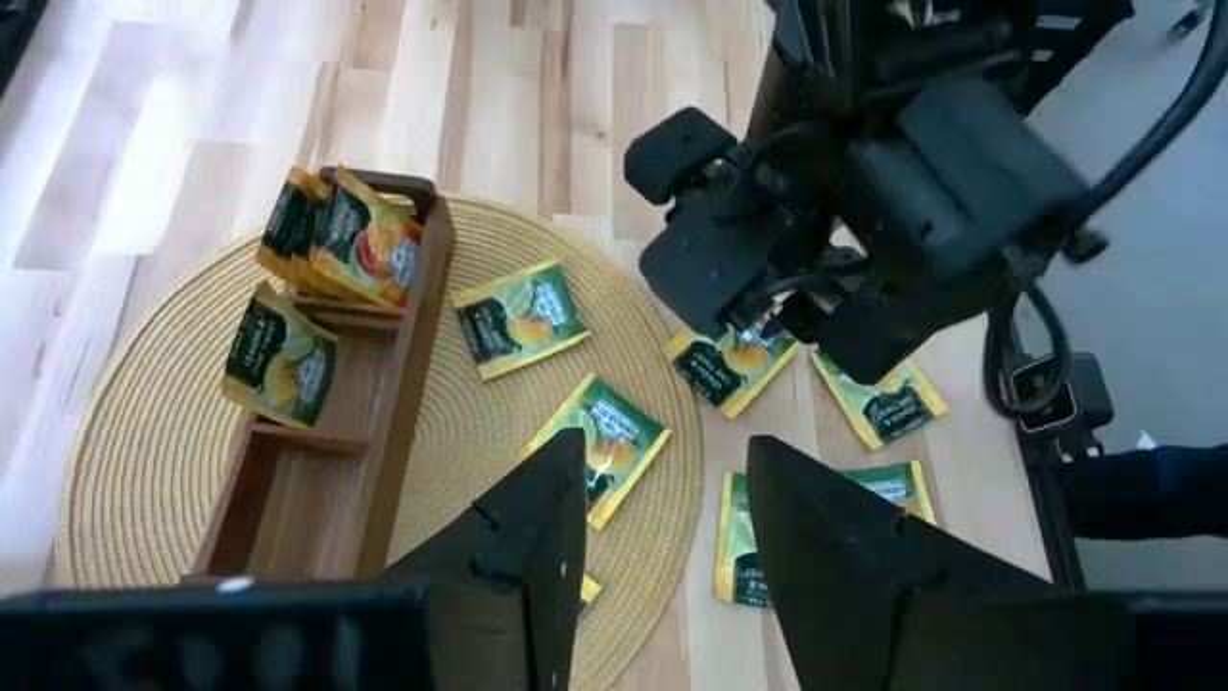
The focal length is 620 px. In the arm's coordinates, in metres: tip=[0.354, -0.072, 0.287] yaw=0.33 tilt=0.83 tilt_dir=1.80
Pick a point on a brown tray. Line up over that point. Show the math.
Brown tray: at (300, 526)
Where the gripper would land: (589, 605)
Offset right in the picture ≈ -0.165 m
Offset up in the picture ≈ 0.040 m
Picture right, in the arm's axes = (cos(yaw), sin(yaw)) = (cos(0.33), sin(0.33)) = (0.946, 0.324)
Picture up, in the arm's axes = (-sin(yaw), cos(yaw)) = (-0.324, 0.946)
Move = offset right × picture right + offset up × picture up = -0.165 × (0.946, 0.324) + 0.040 × (-0.324, 0.946) = (-0.169, -0.016) m
New position = tip + move = (0.354, -0.072) + (-0.169, -0.016) = (0.185, -0.088) m
Length of the move = √((-0.169)² + (-0.016)²) = 0.170 m
Already lined up (within 0.02 m)? 0.170 ≥ 0.02, so no
